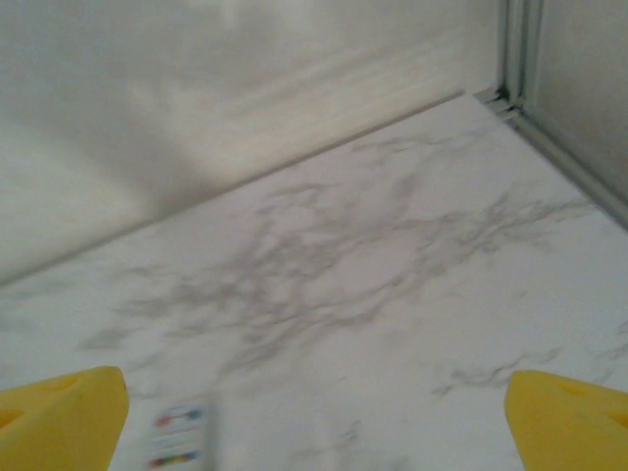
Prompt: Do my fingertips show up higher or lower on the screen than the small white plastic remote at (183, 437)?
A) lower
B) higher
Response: B)

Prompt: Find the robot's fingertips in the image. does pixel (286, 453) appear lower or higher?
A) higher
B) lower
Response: B)

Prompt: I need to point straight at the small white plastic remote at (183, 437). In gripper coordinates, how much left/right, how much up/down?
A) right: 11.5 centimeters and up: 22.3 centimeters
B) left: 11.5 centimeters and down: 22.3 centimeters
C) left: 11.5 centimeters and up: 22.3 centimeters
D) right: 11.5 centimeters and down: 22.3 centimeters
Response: B)

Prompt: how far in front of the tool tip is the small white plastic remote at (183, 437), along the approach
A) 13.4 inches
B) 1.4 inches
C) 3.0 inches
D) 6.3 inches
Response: D)

